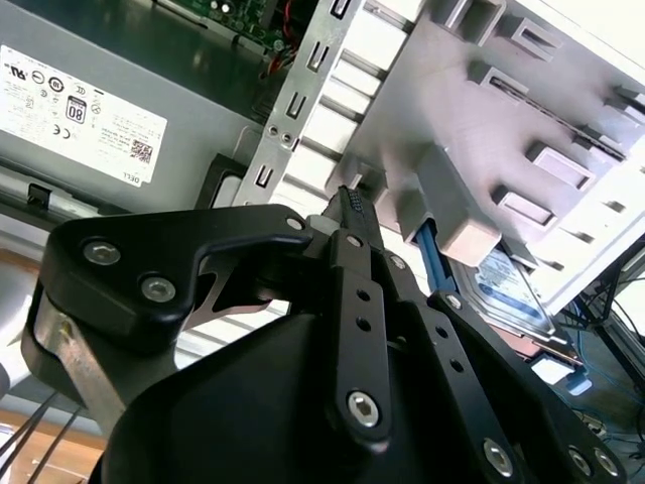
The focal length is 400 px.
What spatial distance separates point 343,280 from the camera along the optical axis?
95 mm

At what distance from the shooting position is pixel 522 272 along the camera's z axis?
350 mm

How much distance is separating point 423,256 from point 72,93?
260mm

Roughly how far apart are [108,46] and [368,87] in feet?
0.679

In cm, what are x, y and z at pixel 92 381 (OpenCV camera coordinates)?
(-4.0, 2.5, 6.9)

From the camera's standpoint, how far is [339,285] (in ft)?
0.304

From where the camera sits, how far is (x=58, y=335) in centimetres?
7.6

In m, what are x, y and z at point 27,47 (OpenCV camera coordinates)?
(-0.132, -0.086, 0.178)

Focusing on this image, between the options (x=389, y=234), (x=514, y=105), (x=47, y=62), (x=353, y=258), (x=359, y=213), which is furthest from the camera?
(x=389, y=234)

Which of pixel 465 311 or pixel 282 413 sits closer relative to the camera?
pixel 282 413

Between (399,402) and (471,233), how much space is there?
177mm

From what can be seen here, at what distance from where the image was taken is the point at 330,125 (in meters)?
0.349

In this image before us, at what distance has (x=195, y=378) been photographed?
63mm

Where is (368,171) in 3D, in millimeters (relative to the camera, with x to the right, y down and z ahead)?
(42, -60, 354)

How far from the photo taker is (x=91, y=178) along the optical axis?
0.210 meters

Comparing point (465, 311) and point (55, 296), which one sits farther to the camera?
point (465, 311)

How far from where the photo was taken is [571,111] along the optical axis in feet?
1.075

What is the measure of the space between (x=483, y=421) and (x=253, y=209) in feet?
0.246

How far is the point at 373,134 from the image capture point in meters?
0.347

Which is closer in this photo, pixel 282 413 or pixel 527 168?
pixel 282 413

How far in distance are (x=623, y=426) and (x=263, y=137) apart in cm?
240.4

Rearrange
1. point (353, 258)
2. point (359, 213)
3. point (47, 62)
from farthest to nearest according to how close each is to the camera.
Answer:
point (47, 62) → point (359, 213) → point (353, 258)
